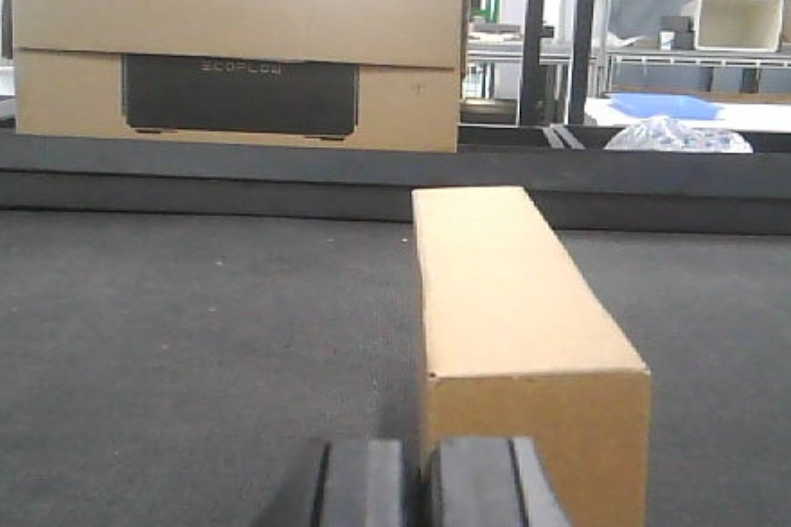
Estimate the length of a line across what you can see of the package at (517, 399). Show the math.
Physical span ≈ 6.0 cm
Edges: (421, 403), (650, 395)
Span in pixels = √((650 - 421)² + (403 - 395)²) = 229 px
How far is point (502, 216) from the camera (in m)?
0.393
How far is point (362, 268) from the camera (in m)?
0.796
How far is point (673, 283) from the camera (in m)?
0.791
